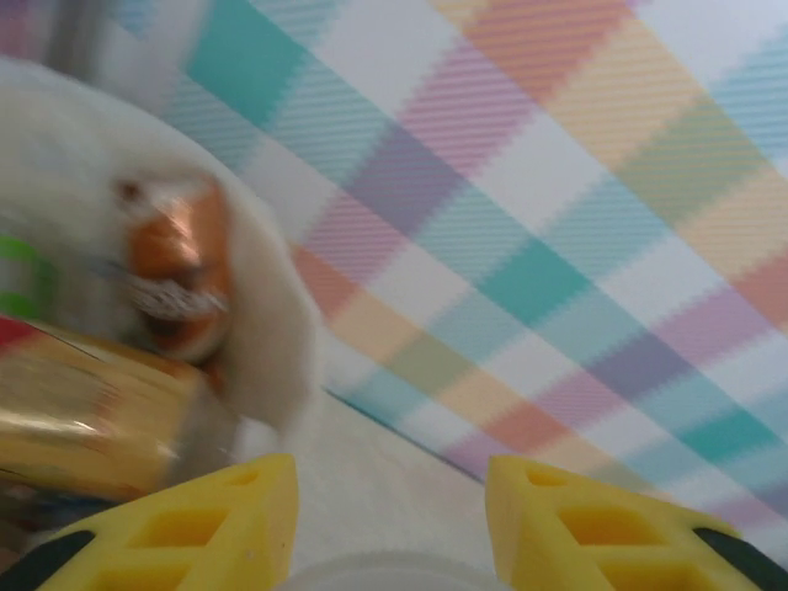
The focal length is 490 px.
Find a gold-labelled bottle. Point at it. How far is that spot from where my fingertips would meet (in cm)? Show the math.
Where the fingertips would meet: at (391, 480), depth ≈ 9.3 cm
Gold-labelled bottle: at (86, 419), depth ≈ 18.7 cm
Ahead = object depth − fingertip depth = 18.7 − 9.3 = 9.4 cm
Right of the fingertips ≈ -11.8 cm
Down from the fingertips ≈ 1.2 cm
Total distance = √(ahead² + right² + down²) = √(9.4² + (-11.8)² + 1.2²) = 15.1 cm
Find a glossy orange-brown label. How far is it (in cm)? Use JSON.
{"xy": [179, 265], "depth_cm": 26.6}
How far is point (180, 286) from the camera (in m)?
0.270
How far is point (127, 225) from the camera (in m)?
0.264
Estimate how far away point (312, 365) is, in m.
0.261
